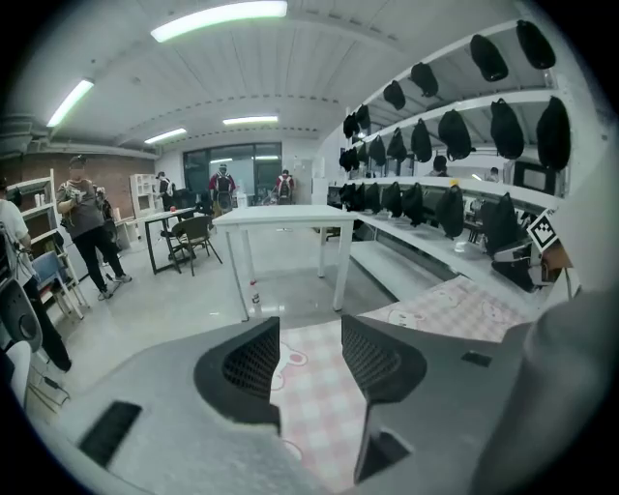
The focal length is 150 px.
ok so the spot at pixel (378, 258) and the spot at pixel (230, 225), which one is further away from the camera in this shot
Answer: spot at pixel (378, 258)
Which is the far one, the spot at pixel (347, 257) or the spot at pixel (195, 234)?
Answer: spot at pixel (195, 234)
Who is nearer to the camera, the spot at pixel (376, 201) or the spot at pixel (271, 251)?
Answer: spot at pixel (376, 201)
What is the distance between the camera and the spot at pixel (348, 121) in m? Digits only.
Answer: 1.27
